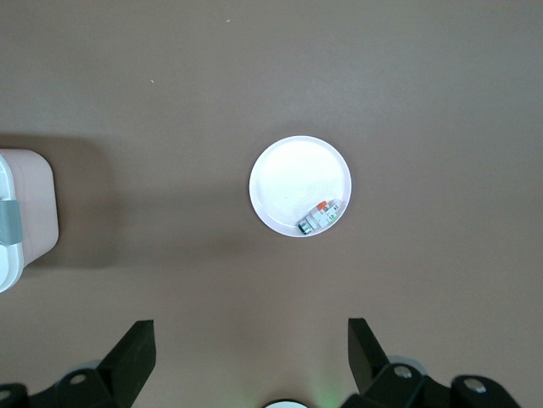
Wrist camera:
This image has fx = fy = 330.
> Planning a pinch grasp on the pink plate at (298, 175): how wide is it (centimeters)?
approximately 19 cm
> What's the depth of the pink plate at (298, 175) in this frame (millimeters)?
approximately 606 mm
